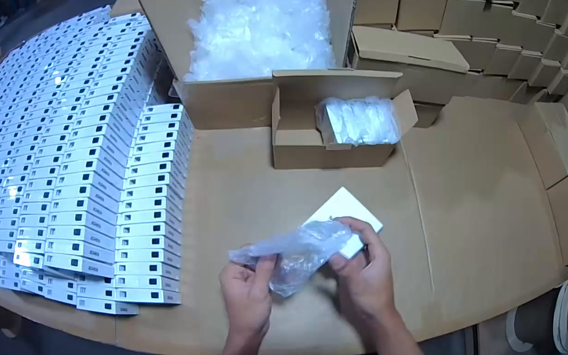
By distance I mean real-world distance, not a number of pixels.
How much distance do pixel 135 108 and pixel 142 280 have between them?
0.321 metres

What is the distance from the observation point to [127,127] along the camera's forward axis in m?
0.464

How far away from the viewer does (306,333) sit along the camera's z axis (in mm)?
412

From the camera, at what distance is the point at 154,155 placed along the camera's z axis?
46.5 centimetres

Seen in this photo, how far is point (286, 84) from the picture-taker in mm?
450

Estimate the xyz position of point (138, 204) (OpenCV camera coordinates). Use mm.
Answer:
(-246, 47, 431)

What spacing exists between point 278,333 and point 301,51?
51.7cm

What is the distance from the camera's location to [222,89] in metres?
0.569

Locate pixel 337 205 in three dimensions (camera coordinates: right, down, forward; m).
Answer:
(0.076, 0.040, 0.398)

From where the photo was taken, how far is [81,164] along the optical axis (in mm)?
361

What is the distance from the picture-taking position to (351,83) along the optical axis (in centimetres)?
47.6

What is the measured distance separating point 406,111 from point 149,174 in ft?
1.507

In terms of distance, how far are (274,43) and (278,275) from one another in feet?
1.429

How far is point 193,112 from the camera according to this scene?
58.6cm

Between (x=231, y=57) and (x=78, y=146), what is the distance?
1.034 ft

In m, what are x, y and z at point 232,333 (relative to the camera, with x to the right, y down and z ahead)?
(-0.064, 0.197, 0.314)

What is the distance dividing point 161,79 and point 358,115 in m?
0.433

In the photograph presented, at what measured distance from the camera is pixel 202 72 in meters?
0.499
